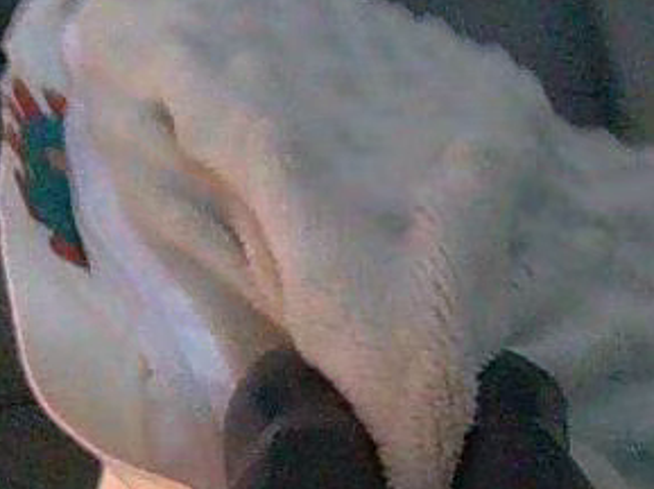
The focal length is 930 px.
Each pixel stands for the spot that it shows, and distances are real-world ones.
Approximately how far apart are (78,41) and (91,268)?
46 mm

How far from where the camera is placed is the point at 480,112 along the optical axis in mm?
149

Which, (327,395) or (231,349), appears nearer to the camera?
(327,395)

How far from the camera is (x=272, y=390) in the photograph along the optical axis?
3.17 inches

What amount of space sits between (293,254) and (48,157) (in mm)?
66

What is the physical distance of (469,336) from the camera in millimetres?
87

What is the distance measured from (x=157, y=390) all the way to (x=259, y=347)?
0.02 meters

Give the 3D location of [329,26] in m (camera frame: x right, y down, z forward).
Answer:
(0.000, -0.037, 0.165)

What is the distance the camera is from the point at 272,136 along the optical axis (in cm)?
11.7

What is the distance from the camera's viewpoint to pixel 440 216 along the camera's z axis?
0.11 meters

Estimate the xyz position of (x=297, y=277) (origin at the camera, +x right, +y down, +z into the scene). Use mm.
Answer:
(-3, 4, 95)

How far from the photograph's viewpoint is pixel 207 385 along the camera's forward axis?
111 millimetres

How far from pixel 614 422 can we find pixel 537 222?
0.106ft

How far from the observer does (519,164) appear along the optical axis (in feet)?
0.43

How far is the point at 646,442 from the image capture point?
4.34 inches

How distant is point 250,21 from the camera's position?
155 millimetres

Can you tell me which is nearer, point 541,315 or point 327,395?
point 327,395

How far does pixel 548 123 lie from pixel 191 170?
0.06 m

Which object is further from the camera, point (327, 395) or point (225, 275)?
point (225, 275)

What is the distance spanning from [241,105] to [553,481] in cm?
7.2

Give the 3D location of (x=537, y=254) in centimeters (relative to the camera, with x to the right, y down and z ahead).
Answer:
(2.9, 0.2, 12.8)
